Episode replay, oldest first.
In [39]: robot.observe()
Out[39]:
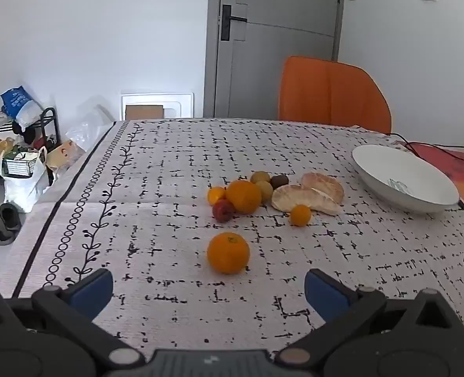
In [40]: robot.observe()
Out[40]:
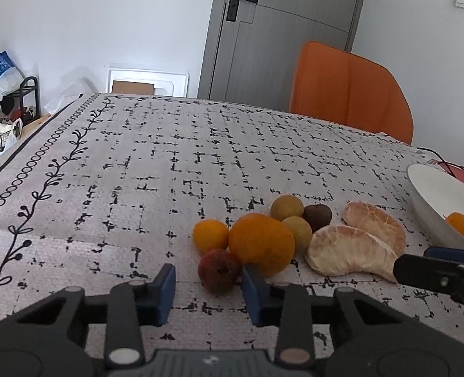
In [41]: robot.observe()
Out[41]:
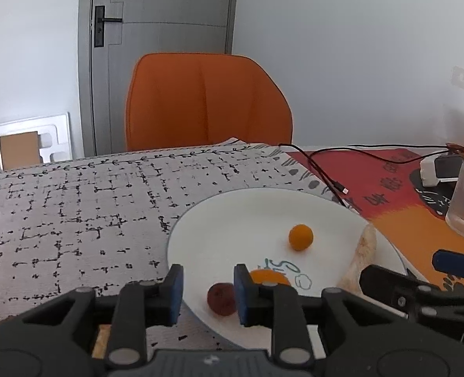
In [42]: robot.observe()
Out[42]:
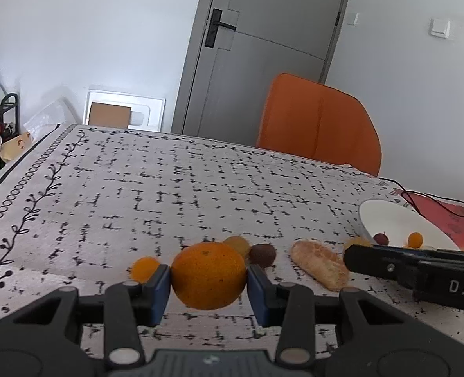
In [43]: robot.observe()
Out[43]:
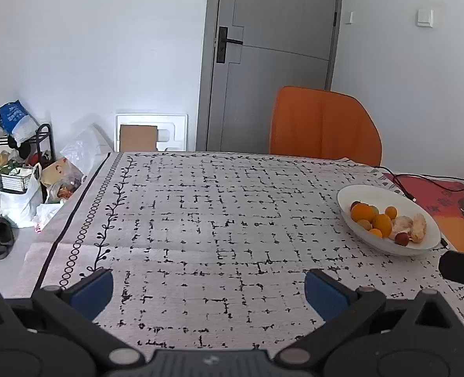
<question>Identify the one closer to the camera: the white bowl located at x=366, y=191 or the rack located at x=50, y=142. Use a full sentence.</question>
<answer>Comparing the white bowl located at x=366, y=191 and the rack located at x=50, y=142, the smaller distance from the camera belongs to the white bowl.</answer>
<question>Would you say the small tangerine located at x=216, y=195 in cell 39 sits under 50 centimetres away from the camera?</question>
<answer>yes</answer>
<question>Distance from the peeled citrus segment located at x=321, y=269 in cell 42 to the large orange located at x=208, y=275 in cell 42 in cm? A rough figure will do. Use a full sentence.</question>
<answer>The large orange located at x=208, y=275 in cell 42 and the peeled citrus segment located at x=321, y=269 in cell 42 sit about 17 centimetres from each other.</answer>
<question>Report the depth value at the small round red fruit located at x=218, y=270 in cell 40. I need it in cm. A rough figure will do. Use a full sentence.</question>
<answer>The distance from the camera to the small round red fruit located at x=218, y=270 in cell 40 comes out to 15 centimetres.</answer>
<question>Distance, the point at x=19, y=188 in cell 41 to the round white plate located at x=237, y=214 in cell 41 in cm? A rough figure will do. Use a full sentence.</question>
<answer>The actual distance between the point at x=19, y=188 in cell 41 and the round white plate located at x=237, y=214 in cell 41 is close to 30 centimetres.</answer>
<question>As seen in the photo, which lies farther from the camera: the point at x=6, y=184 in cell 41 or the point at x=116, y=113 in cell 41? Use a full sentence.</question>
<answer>From the camera's viewpoint, the farther of the point at x=6, y=184 in cell 41 and the point at x=116, y=113 in cell 41 is the point at x=116, y=113 in cell 41.</answer>
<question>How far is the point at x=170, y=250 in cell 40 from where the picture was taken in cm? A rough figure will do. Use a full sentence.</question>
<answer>The distance between the lens and the point at x=170, y=250 in cell 40 is 18 centimetres.</answer>
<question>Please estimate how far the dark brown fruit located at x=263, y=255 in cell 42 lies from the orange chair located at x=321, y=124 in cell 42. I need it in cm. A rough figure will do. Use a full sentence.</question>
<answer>The distance separating the dark brown fruit located at x=263, y=255 in cell 42 and the orange chair located at x=321, y=124 in cell 42 is roughly 72 centimetres.</answer>
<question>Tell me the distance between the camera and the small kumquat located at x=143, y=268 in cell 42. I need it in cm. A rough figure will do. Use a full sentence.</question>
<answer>The small kumquat located at x=143, y=268 in cell 42 has a depth from the camera of 20 centimetres.</answer>
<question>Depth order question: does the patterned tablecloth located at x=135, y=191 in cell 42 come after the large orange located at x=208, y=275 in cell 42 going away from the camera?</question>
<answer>yes</answer>
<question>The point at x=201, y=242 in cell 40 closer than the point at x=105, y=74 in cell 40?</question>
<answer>yes</answer>
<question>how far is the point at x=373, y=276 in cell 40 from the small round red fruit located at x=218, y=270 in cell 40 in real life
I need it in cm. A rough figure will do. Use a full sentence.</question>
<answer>The direct distance between the small round red fruit located at x=218, y=270 in cell 40 and the point at x=373, y=276 in cell 40 works out to 13 centimetres.</answer>
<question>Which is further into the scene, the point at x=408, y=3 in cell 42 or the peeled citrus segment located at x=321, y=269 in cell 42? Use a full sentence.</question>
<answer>Comparing how far the point at x=408, y=3 in cell 42 and the peeled citrus segment located at x=321, y=269 in cell 42 are from the camera, the farther is the point at x=408, y=3 in cell 42.</answer>
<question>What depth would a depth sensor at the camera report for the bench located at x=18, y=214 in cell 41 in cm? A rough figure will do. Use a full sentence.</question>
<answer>From where the picture was taken, the bench located at x=18, y=214 in cell 41 is about 27 centimetres away.</answer>
